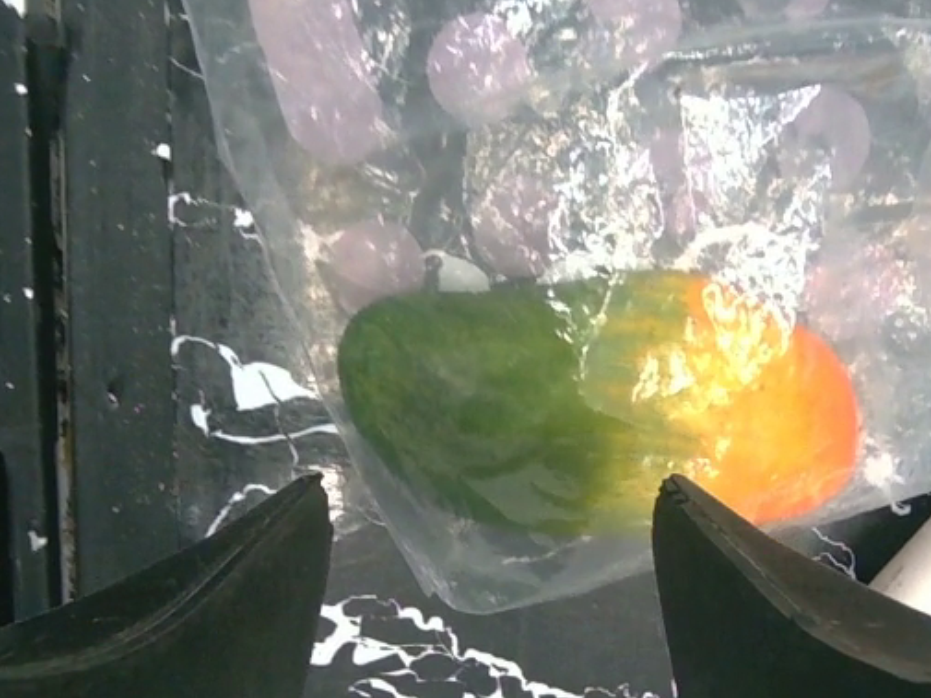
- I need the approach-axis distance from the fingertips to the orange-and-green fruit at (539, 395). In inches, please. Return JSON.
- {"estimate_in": 1.1}
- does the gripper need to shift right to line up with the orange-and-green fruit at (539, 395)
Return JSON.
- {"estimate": true}
